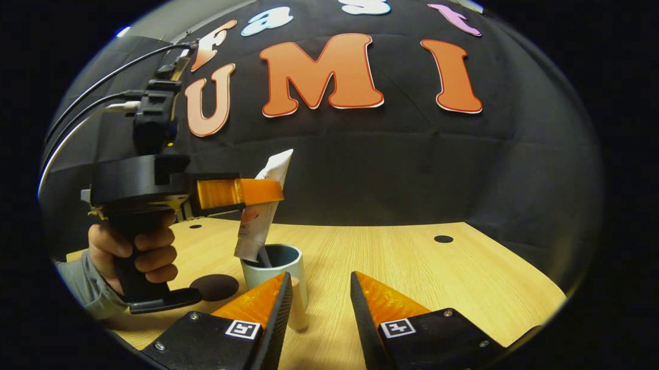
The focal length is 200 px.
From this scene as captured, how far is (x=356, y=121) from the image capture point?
61.3 cm

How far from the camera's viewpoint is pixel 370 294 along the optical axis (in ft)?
0.319

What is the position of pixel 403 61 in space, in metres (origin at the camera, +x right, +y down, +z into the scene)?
(0.281, -0.519, 0.524)

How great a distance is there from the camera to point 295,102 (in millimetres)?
606

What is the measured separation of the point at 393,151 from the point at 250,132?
52.5cm

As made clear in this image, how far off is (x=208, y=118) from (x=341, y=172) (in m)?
0.628

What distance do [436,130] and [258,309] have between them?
72.0cm

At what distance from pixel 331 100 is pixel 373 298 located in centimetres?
64.9

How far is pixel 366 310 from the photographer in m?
0.080

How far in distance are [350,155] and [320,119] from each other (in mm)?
176

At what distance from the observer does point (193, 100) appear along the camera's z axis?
650 millimetres

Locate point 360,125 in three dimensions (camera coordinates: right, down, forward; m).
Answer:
(0.108, -0.228, 0.616)

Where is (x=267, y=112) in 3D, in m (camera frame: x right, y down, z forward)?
(-0.222, -0.305, 0.626)

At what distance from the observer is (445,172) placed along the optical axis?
614mm

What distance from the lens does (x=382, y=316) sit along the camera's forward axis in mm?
72

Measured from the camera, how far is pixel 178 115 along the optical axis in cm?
68.0

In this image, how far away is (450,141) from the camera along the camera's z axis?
0.581 metres

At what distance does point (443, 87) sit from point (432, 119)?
165 mm
